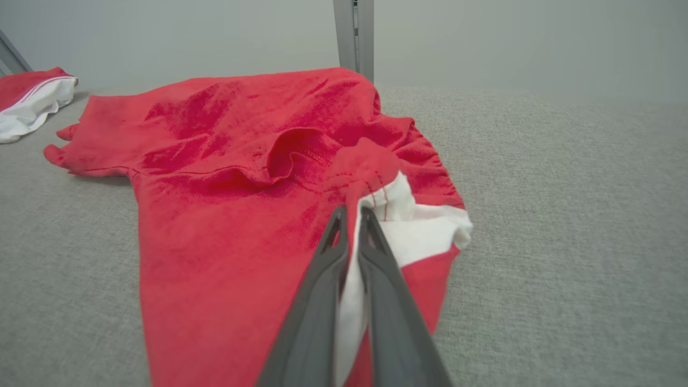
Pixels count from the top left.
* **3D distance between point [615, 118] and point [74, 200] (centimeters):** 45
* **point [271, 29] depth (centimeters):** 56
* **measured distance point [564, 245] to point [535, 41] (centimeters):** 51
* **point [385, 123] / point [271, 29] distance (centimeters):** 55
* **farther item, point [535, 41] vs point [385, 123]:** point [535, 41]
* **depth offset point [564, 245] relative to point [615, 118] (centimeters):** -8
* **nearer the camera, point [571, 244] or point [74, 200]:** point [571, 244]
